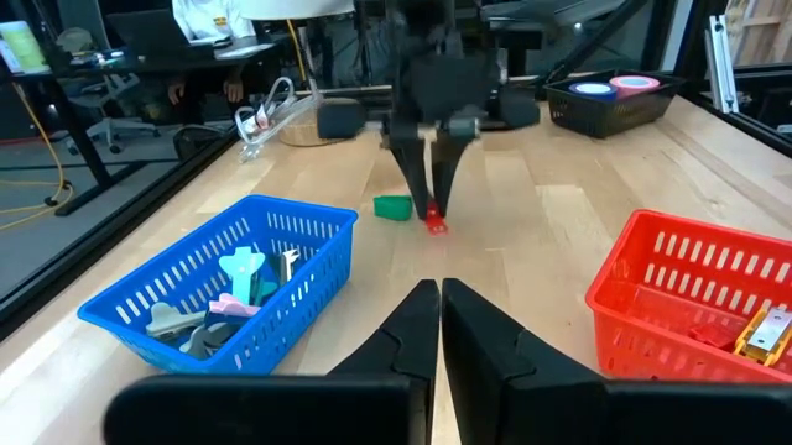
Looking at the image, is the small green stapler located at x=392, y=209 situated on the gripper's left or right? left
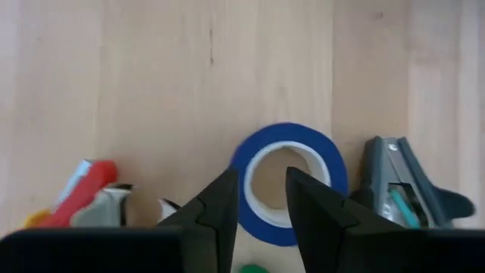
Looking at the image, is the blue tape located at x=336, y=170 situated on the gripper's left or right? right
